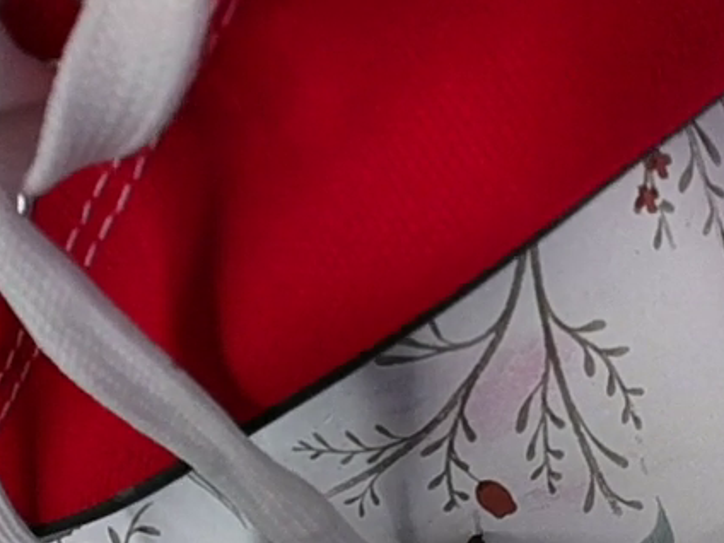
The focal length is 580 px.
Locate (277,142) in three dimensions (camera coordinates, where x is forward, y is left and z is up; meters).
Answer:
(0.050, 0.007, 0.011)

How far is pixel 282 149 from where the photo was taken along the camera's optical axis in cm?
5.0

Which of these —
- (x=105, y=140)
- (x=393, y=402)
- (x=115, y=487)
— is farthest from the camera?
(x=393, y=402)

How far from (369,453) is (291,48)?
0.066 m

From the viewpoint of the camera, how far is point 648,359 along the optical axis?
0.081 metres

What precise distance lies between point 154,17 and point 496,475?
0.082m

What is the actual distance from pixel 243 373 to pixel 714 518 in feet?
0.283

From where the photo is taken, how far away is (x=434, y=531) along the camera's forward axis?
0.304ft

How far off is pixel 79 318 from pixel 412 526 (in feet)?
0.228

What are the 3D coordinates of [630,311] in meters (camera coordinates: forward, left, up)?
(0.080, -0.040, -0.006)

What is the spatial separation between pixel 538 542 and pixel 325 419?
43 mm

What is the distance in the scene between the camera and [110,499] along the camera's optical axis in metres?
0.070

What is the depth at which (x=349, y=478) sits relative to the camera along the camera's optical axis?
0.093m

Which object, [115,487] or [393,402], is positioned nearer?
[115,487]

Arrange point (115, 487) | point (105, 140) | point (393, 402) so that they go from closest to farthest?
point (105, 140), point (115, 487), point (393, 402)

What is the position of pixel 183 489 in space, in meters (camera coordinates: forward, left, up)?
(0.099, 0.033, -0.040)

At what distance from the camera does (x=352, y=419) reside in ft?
0.298

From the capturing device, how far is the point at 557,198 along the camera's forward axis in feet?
0.165

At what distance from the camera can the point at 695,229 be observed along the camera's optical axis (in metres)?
0.076

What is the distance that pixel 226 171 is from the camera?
0.171 ft

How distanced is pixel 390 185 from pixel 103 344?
0.097ft

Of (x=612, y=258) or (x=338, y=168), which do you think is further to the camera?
(x=612, y=258)

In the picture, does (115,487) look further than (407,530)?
No
